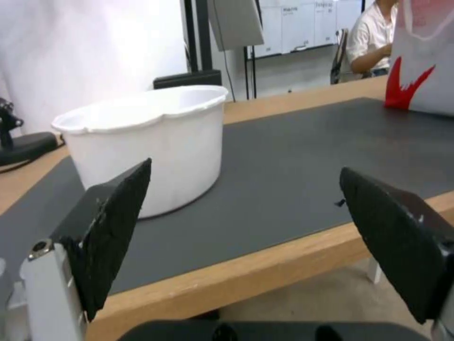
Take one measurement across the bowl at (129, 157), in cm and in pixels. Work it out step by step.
Actual size ≈ 18.7 cm
Endpoints: (77, 171), (222, 134)
Size in the image = √((222 - 77)² + (171 - 134)²) = 150 px
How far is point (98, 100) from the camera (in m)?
0.742
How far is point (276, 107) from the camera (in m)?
0.697
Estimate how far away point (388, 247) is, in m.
0.090
